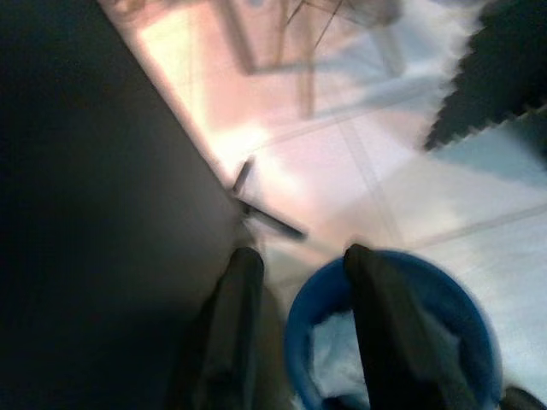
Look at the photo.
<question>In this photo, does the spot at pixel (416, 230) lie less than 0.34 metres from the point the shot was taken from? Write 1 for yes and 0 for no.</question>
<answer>0</answer>
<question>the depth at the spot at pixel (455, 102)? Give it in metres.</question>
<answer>0.767 metres</answer>
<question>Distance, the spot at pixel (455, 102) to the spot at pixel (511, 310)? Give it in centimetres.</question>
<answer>44.6 centimetres</answer>
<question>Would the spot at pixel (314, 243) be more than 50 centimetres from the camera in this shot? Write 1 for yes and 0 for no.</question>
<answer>1</answer>
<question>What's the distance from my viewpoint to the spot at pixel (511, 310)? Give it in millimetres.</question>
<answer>671 millimetres</answer>
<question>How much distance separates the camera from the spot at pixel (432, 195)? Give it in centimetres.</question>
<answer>84.6 centimetres</answer>
